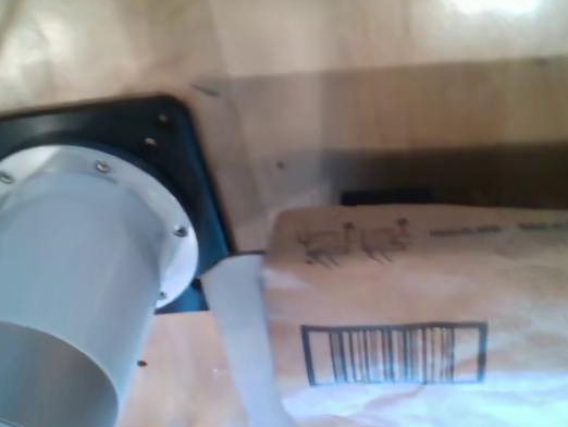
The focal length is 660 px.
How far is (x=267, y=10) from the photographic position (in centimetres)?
30.0

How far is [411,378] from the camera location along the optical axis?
0.284 m

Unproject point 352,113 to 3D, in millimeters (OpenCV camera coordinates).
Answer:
(33, -49, 328)

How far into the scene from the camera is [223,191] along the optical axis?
14.35 inches

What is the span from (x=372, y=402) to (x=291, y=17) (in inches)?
7.03

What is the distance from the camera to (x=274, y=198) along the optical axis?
14.34 inches

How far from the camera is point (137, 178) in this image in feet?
1.121

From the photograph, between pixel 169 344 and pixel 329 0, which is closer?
pixel 329 0

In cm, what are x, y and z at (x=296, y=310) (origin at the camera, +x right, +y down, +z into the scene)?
(0.5, 4.0, 27.0)

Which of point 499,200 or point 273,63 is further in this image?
point 499,200

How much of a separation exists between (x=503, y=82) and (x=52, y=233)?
218mm

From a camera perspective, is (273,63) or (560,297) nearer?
(560,297)

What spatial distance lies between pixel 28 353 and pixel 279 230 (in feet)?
0.354

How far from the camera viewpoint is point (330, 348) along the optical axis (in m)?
0.278

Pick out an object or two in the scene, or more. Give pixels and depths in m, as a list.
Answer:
- black mounting plate [173, 144]: 0.342 m

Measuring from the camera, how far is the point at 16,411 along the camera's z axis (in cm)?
23.4

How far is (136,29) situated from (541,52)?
184 mm

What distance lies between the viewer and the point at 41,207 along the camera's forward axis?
12.43 inches
